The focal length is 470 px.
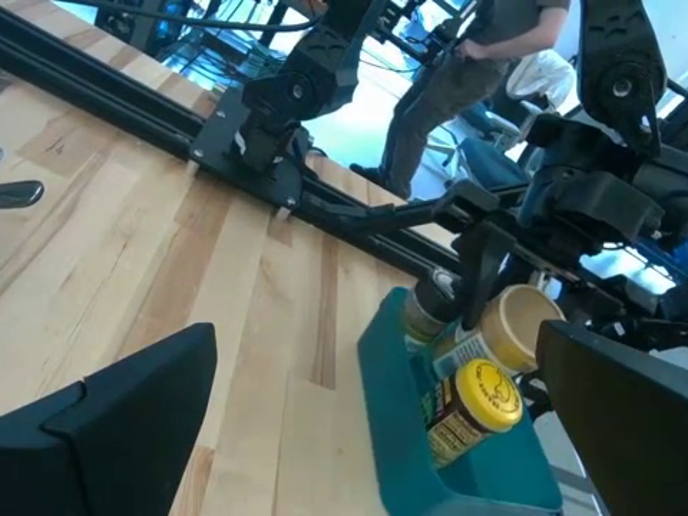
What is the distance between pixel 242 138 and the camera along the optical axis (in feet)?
1.614

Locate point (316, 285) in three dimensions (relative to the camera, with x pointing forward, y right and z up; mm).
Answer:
(468, -28, -28)

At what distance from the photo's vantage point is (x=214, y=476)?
0.282 metres

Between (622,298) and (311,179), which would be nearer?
(622,298)

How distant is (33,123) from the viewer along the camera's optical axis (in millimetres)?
406

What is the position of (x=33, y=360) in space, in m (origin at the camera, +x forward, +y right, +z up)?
(0.271, -0.184, -0.061)

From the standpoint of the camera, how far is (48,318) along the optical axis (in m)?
0.293

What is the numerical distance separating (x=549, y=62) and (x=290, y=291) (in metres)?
3.224

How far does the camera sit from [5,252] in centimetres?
30.8

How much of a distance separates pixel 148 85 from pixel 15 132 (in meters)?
0.198

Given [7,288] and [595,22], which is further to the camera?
[595,22]

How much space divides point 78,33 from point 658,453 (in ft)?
2.178

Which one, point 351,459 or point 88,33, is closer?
point 351,459

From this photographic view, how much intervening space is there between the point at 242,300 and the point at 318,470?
0.153m

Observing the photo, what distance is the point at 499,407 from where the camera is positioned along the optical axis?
0.992 feet

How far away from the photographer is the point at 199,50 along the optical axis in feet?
7.525

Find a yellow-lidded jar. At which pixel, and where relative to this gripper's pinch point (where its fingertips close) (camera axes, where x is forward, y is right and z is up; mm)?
(476,397), offset (194, 77, -72)

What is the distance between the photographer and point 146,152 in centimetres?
46.7
